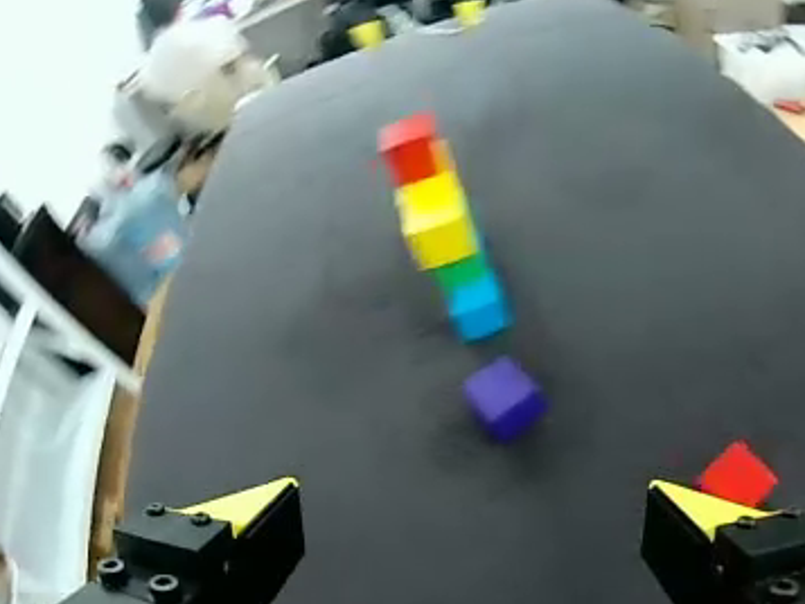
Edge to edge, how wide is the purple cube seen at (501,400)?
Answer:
Around 4.2 centimetres across.
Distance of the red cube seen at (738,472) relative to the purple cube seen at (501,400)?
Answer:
Estimated: 13.0 centimetres.
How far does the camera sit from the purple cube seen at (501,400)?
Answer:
It's about 25.3 centimetres away.
